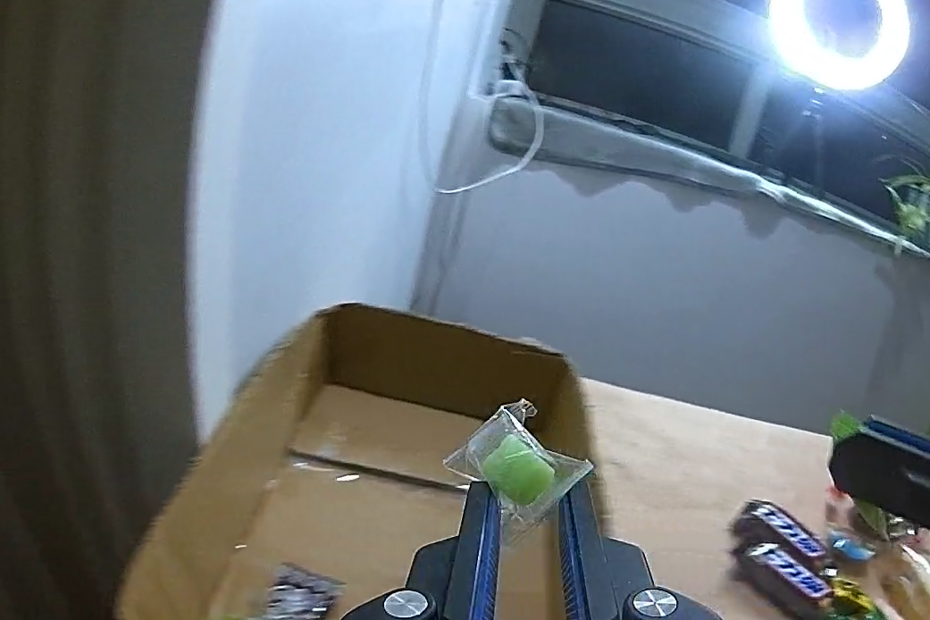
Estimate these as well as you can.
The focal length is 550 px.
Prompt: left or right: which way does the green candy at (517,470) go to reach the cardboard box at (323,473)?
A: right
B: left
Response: B

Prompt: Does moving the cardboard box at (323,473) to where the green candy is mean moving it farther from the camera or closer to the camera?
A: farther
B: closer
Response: B

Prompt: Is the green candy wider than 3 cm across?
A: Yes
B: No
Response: B

